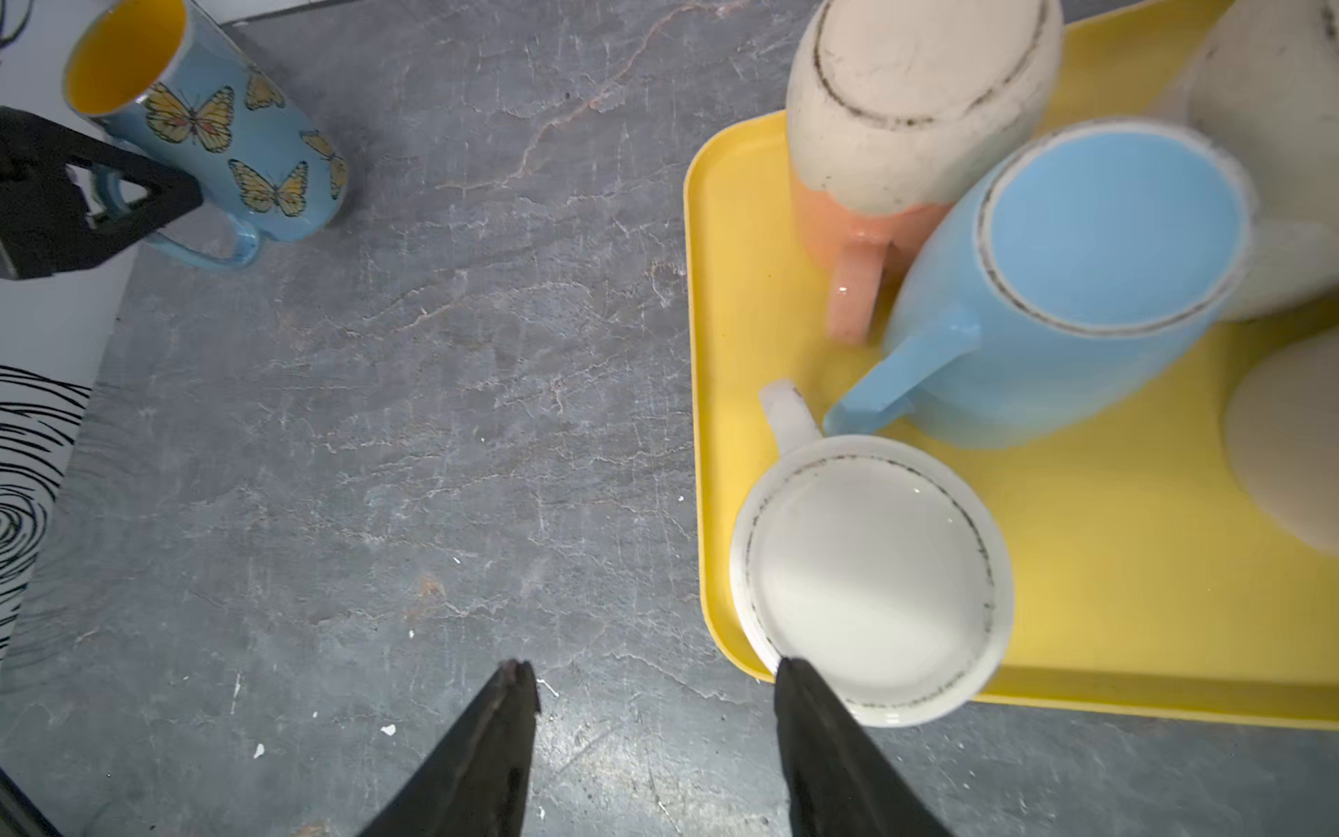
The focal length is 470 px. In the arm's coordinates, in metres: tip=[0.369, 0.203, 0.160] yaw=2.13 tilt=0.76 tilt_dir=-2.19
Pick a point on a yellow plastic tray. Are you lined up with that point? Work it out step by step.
Yellow plastic tray: at (1178, 608)
Going straight down, the gripper lands at: (753, 591)
Gap right in the picture: about 0.159 m
Gap up in the picture: about 0.000 m
Picture right, in the arm's axes = (cos(yaw), sin(yaw)) = (cos(2.13), sin(2.13)) = (-0.531, 0.848)
Picture up, in the arm's axes = (-sin(yaw), cos(yaw)) = (-0.848, -0.531)
Move = gap right * picture right + gap up * picture up = 0.159 * (-0.531, 0.848) + 0.000 * (-0.848, -0.531) = (-0.084, 0.135) m
New position = tip + move = (0.369, 0.203) + (-0.084, 0.135) = (0.285, 0.338) m
Length of the move = sqrt((-0.084)^2 + 0.135^2) = 0.159 m
Lined up (within 0.02 m)? 0.159 >= 0.02, so no
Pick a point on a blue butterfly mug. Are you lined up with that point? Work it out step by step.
Blue butterfly mug: at (164, 82)
Going straight down, the gripper lands at: (753, 591)
Gap right in the picture: about -0.279 m
Gap up in the picture: about 0.251 m
Picture right, in the arm's axes = (cos(yaw), sin(yaw)) = (cos(2.13), sin(2.13)) = (-0.531, 0.848)
Picture up, in the arm's axes = (-sin(yaw), cos(yaw)) = (-0.848, -0.531)
Move = gap right * picture right + gap up * picture up = -0.279 * (-0.531, 0.848) + 0.251 * (-0.848, -0.531) = (-0.065, -0.370) m
New position = tip + move = (0.369, 0.203) + (-0.065, -0.370) = (0.304, -0.167) m
Length of the move = sqrt((-0.065)^2 + (-0.370)^2) = 0.376 m
Lined up (within 0.02 m)? 0.376 >= 0.02, so no
